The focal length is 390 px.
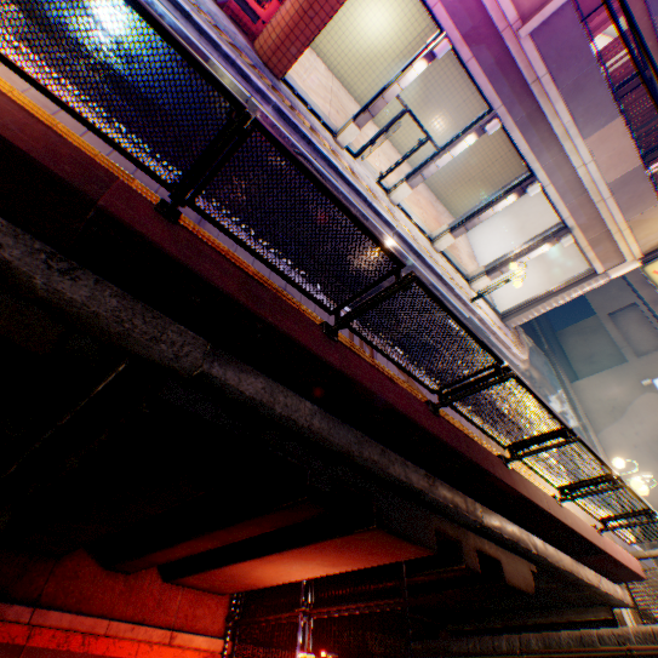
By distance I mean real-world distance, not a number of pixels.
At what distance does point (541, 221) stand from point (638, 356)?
1084 centimetres

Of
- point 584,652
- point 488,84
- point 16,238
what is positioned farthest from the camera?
point 488,84

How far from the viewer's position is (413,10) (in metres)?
16.0

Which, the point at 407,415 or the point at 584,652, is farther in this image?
the point at 584,652

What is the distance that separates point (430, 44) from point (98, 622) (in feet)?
52.6

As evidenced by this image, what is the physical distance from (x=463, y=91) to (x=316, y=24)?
34.6 feet

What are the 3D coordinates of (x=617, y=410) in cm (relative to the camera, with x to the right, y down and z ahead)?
(1634, 458, 2260)

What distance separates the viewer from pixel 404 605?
22.2 ft

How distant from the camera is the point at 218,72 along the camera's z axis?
922cm

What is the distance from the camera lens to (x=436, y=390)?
6.04m

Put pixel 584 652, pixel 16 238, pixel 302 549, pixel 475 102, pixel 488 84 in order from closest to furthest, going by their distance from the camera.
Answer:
pixel 16 238
pixel 302 549
pixel 584 652
pixel 488 84
pixel 475 102

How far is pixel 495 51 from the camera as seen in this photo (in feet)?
35.9

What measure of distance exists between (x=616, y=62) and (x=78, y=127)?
56.5 feet

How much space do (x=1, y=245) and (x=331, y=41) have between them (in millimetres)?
18440

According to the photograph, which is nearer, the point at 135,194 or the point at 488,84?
the point at 135,194

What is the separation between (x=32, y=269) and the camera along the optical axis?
330cm

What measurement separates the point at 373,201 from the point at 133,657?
1294 cm

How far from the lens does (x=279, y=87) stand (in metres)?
11.3

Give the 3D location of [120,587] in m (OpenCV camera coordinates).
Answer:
(-4.29, 5.28, 8.01)

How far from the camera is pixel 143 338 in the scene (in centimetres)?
384

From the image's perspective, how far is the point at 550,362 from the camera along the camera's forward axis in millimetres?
24970

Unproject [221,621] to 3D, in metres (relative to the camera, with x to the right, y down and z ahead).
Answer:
(-2.52, 6.76, 9.14)

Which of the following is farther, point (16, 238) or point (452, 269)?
point (452, 269)
